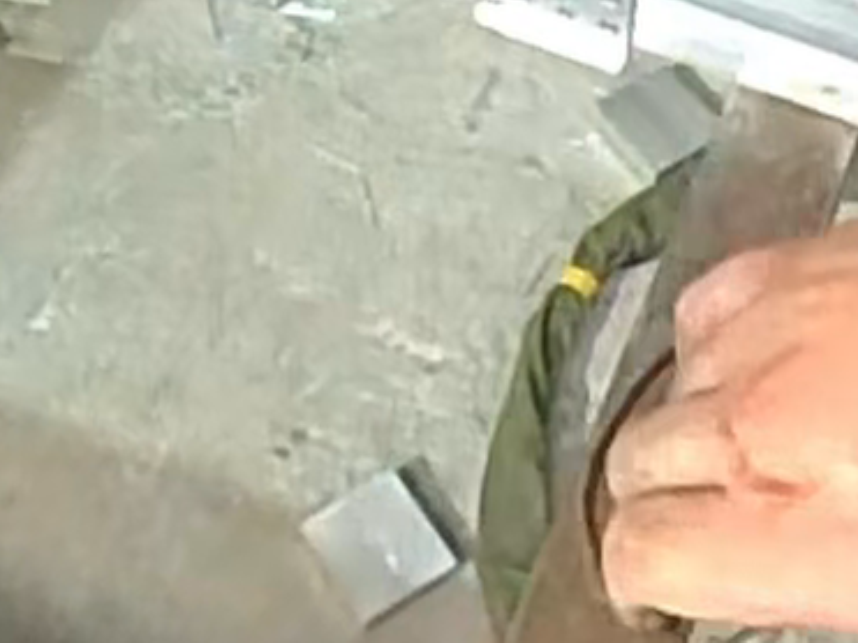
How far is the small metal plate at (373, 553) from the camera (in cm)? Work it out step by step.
Endpoints: (325, 574), (445, 502)
Physical size ≈ 10.2 cm
Size in pixels = sqrt((445 - 325)^2 + (574 - 502)^2) = 140 px
Focal length ≈ 1850 px
Depth = focal length * physical size / size in pixels = 1850 * 10.2 / 140 = 134.8 cm
